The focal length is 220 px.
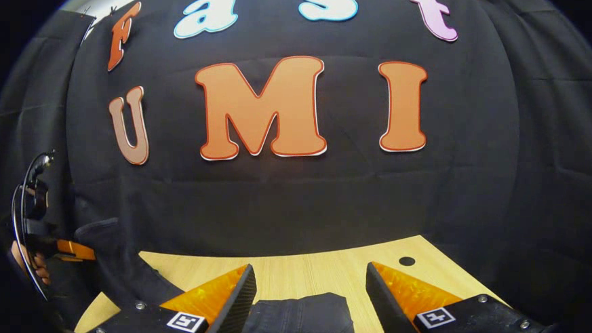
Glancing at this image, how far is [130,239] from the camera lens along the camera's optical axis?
682 millimetres

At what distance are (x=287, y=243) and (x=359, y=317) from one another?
1.227 feet

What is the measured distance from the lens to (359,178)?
2.106ft

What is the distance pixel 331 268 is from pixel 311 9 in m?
0.92

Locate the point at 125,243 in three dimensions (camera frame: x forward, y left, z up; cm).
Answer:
(67.8, 75.4, -37.0)

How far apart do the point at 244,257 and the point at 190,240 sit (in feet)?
0.69

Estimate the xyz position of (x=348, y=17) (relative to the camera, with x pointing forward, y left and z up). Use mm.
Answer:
(505, -155, 520)

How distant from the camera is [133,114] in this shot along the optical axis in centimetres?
57.3

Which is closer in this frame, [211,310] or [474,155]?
[211,310]

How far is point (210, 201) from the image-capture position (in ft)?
2.12

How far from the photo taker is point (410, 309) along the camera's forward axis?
2.84 inches

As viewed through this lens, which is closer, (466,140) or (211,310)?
(211,310)

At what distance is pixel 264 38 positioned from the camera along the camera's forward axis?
52.1 cm

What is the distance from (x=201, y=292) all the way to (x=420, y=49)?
0.82 m

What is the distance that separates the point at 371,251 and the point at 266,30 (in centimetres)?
87.5

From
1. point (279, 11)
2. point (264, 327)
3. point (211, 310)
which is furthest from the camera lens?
point (279, 11)

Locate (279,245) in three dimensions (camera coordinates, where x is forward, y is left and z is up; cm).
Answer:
(69.5, 5.7, -30.6)

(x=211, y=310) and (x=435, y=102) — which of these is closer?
(x=211, y=310)

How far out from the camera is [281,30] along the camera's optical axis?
1.692 feet

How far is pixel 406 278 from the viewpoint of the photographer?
0.343 ft

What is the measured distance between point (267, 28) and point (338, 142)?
0.44m

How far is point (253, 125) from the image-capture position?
581mm

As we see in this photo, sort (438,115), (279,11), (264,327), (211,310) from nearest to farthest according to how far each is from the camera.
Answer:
(211,310) < (264,327) < (279,11) < (438,115)
